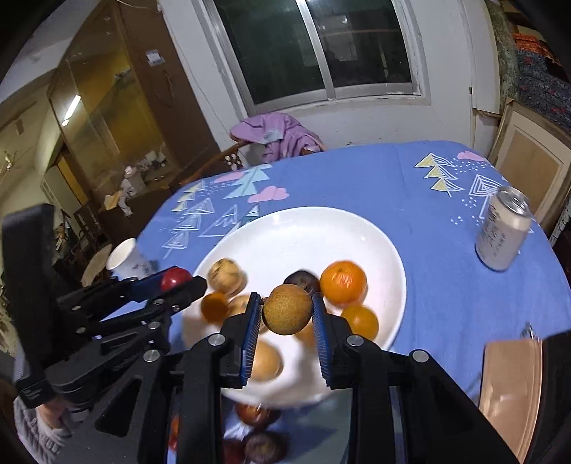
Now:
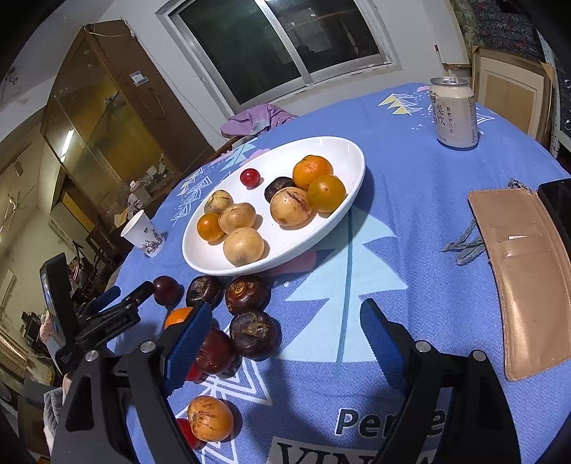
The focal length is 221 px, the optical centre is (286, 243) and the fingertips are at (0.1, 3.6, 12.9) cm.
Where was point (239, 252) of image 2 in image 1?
[254, 373]
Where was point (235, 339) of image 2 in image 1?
[247, 452]
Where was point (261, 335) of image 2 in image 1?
[271, 455]
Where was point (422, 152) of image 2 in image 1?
[456, 263]
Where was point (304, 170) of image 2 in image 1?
[338, 284]
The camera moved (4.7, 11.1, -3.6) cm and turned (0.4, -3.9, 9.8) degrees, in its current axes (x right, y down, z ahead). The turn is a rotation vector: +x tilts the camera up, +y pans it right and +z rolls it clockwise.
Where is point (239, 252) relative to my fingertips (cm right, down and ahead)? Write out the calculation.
In image 1: (254, 373)
Lens distortion: too large to triangulate
Depth by eye ≈ 20.6 cm
Right of the camera = (x - centre x) * depth / focal length = (239 - 286) * 20.6 / 221 = -4.4 cm
Down from the camera = (y - centre y) * depth / focal length = (252 - 243) * 20.6 / 221 = 0.8 cm
Offset = (right, down, depth) - fingertips = (-4.4, 0.8, 20.6) - (0.1, 3.6, 12.9) = (-4.5, -2.8, 7.7) cm
Between the fingers? no
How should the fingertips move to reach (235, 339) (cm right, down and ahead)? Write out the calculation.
In image 1: (247, 452)
Lens distortion: too large to triangulate
Depth by eye ≈ 15.9 cm
Right of the camera ≈ -4.1 cm
Down from the camera ≈ 7.5 cm
Offset = (right, down, depth) - fingertips = (-4.1, 7.5, 15.9) - (0.1, 3.6, 12.9) = (-4.2, 3.9, 3.0) cm
Between the fingers? no
